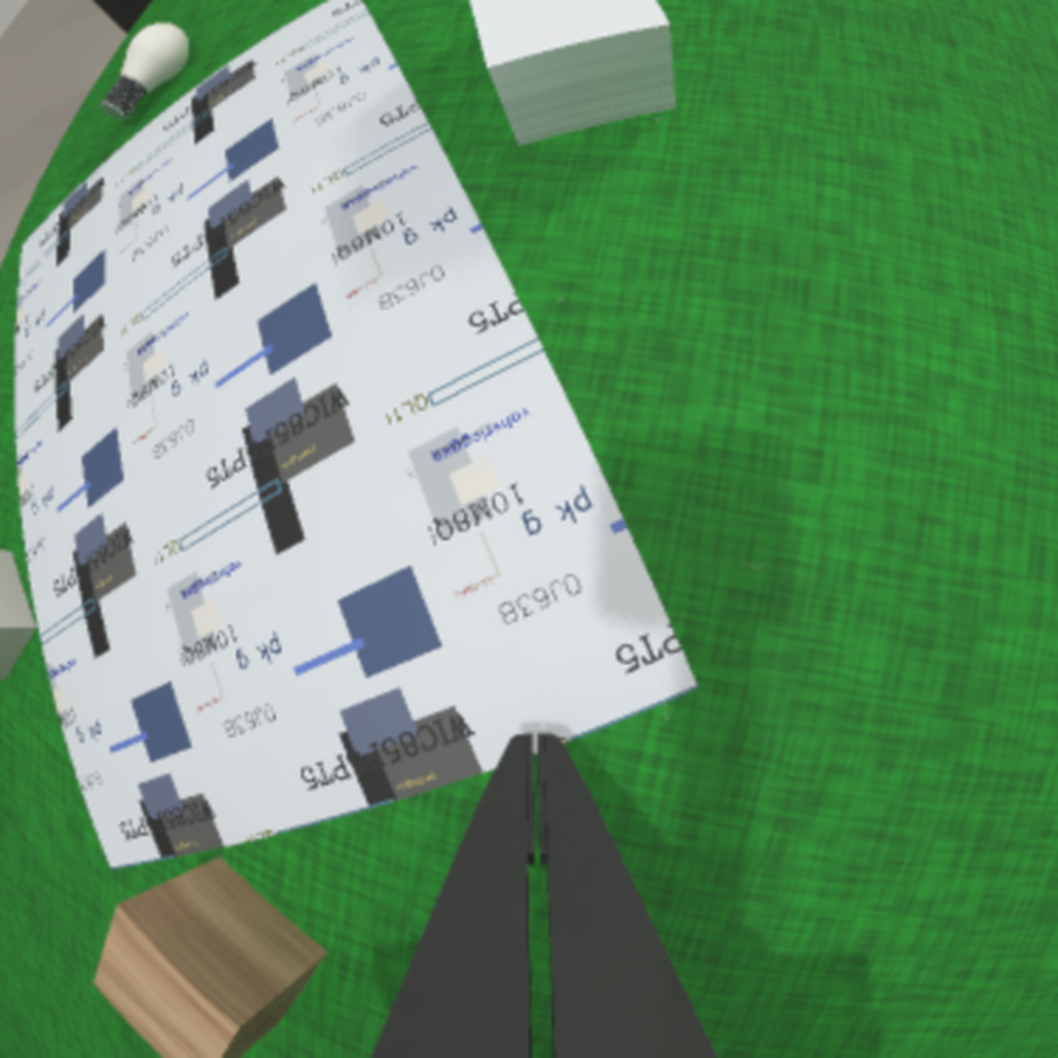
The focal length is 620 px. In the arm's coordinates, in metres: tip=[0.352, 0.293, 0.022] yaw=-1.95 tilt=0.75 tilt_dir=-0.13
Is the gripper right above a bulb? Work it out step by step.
Bulb: pixel (147, 66)
Where the gripper would land if lowered vertically: (542, 733)
Offset right in the image ≈ -0.175 m
Offset up in the image ≈ 0.261 m
Image right, in the arm's axes = (cos(yaw), sin(yaw)) = (cos(-1.95), sin(-1.95)) = (-0.370, -0.929)
Image up, in the arm's axes = (-sin(yaw), cos(yaw)) = (0.929, -0.370)
Move = offset right · image right + offset up · image up = -0.175 · (-0.370, -0.929) + 0.261 · (0.929, -0.370) = (0.307, 0.066) m
Goal = tip + move = (0.352, 0.293) + (0.307, 0.066) = (0.659, 0.359) m
Distance to move = √(0.307² + 0.066²) = 0.314 m
Lined up (within 0.02 m)? 0.314 ≥ 0.02, so no
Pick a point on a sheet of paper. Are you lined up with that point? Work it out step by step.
Sheet of paper: pixel (305, 468)
Where the gripper would land if lowered vertically: (542, 733)
Offset right in the image ≈ -0.064 m
Offset up in the image ≈ 0.065 m
Image right, in the arm's axes = (cos(yaw), sin(yaw)) = (cos(-1.95), sin(-1.95)) = (-0.370, -0.929)
Image up, in the arm's axes = (-sin(yaw), cos(yaw)) = (0.929, -0.370)
Move = offset right · image right + offset up · image up = -0.064 · (-0.370, -0.929) + 0.065 · (0.929, -0.370) = (0.084, 0.035) m
Goal = tip + move = (0.352, 0.293) + (0.084, 0.035) = (0.436, 0.328) m
Distance to move = √(0.084² + 0.035²) = 0.091 m
Lined up (within 0.02 m)? 0.091 ≥ 0.02, so no
